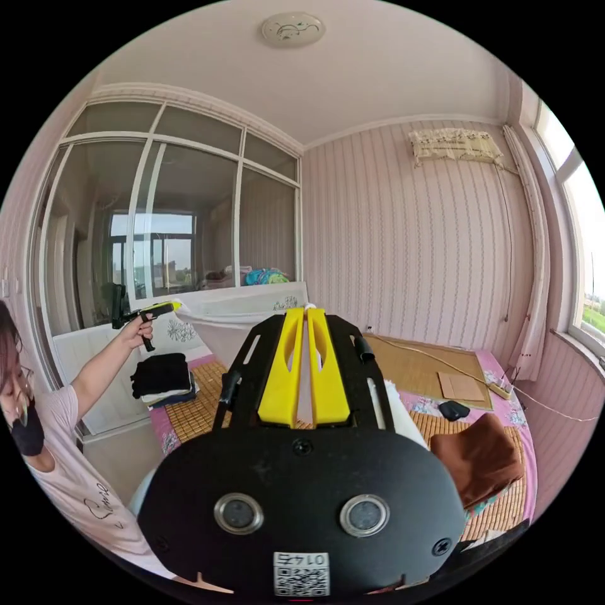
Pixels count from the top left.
<question>Let me know the depth of the point at [196, 285]. In m, please.</question>
<answer>1.46 metres</answer>
<question>How far does the point at [339, 397] sit from the point at [368, 319]? In m, please.</question>
<answer>2.00 metres</answer>
<question>Can you see whether the point at [319, 394] or the point at [412, 315] is farther from the camera?</question>
<answer>The point at [412, 315]</answer>
<question>How far do you reckon the point at [412, 315] is from the point at [431, 200]? In m, please.</question>
<answer>1.16 metres</answer>
<question>How far off is the point at [394, 198] from whoever took this picture? In m, please.</question>
<answer>1.47 metres</answer>
<question>Along the viewing direction, how far away is the point at [431, 200]? In m, please.</question>
<answer>1.23 metres</answer>
